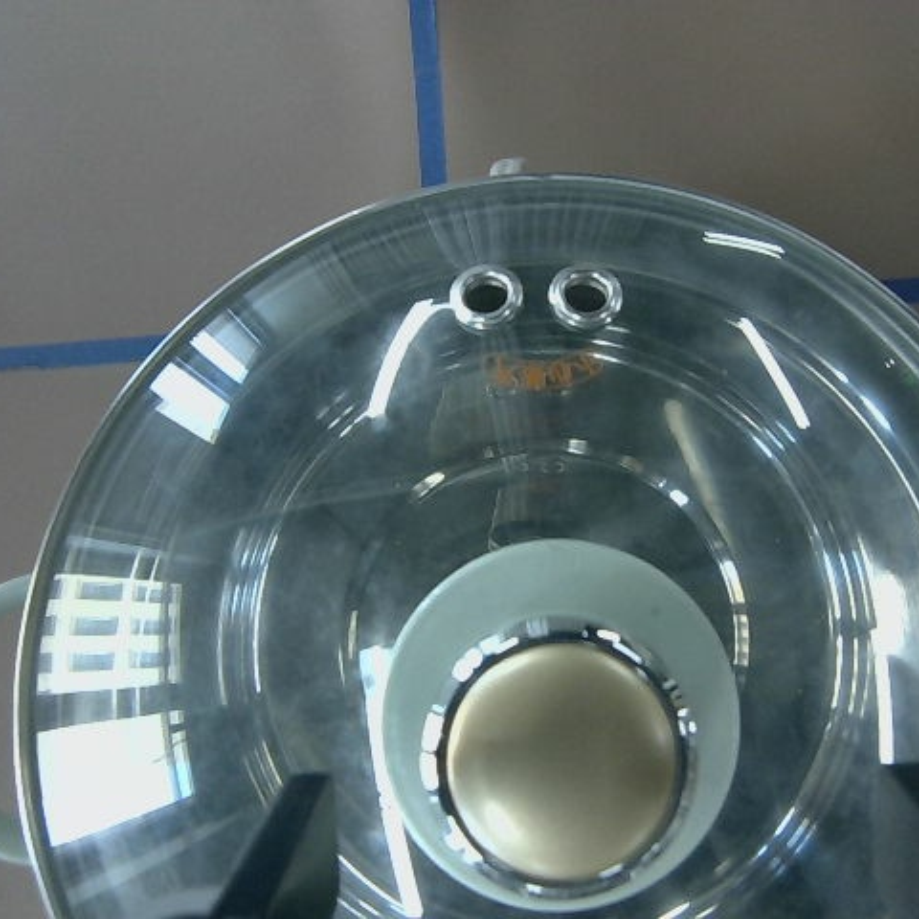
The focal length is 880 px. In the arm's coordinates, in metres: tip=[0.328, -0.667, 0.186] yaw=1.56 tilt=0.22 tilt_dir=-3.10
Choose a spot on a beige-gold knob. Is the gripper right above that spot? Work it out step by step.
Beige-gold knob: at (561, 755)
Spot straight below the gripper: (599, 786)
Offset right in the picture ≈ -0.007 m
Offset up in the picture ≈ 0.010 m
Picture right, in the arm's axes = (cos(yaw), sin(yaw)) = (cos(1.56), sin(1.56)) = (0.011, 1.000)
Picture up, in the arm's axes = (-sin(yaw), cos(yaw)) = (-1.000, 0.011)
Move = offset right · picture right + offset up · picture up = -0.007 · (0.011, 1.000) + 0.010 · (-1.000, 0.011) = (-0.010, -0.007) m
Goal = tip + move = (0.328, -0.667) + (-0.010, -0.007) = (0.318, -0.674) m
Length of the move = √((-0.010)² + (-0.007)²) = 0.012 m
Lined up (within 0.02 m)? 0.012 < 0.02, so yes
